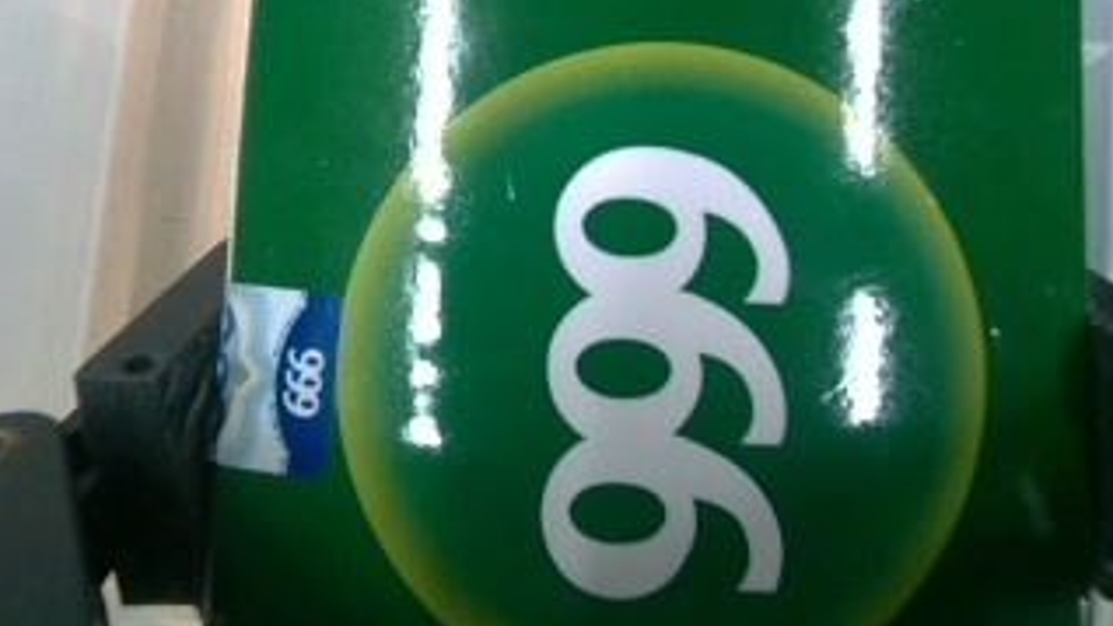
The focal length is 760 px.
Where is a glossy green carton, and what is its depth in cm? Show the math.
Position in the image: (656, 326)
Edges: (231, 246), (1078, 260)
Span in the image = √((1078 − 231)² + (260 − 246)²) = 847 px
True span ≈ 7.9 cm
Distance from the camera = focal length × true span / span in the image = 760 × 7.9 / 847 = 7.1 cm
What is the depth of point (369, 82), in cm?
7.0
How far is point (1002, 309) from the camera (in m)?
0.070
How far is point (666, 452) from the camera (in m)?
0.068
